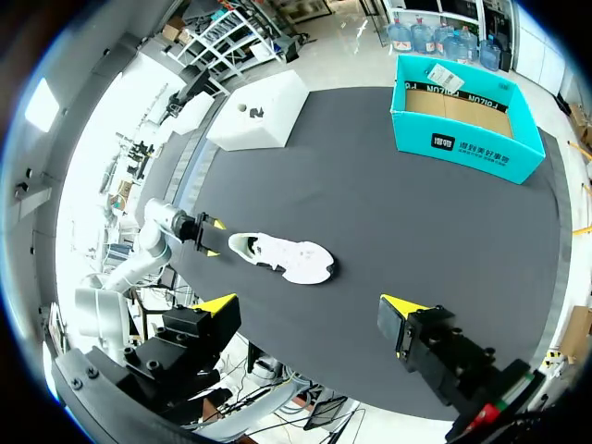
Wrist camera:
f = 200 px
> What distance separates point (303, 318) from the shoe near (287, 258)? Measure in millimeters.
178
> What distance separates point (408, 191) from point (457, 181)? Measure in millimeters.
143
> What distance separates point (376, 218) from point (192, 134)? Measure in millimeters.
1499
